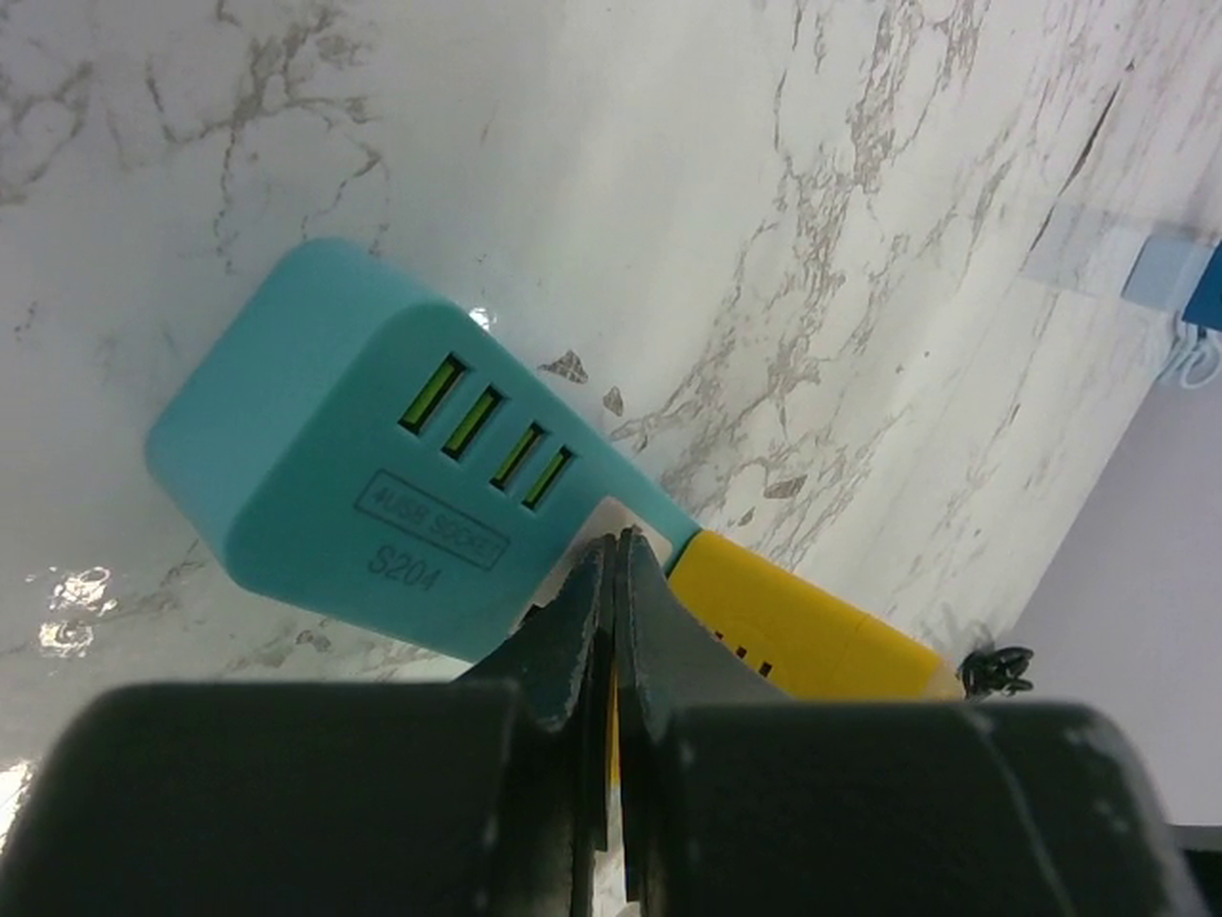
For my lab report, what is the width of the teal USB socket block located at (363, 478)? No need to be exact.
48 millimetres

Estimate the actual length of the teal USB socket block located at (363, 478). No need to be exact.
68 millimetres

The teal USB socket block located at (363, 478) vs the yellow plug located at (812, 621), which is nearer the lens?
The teal USB socket block

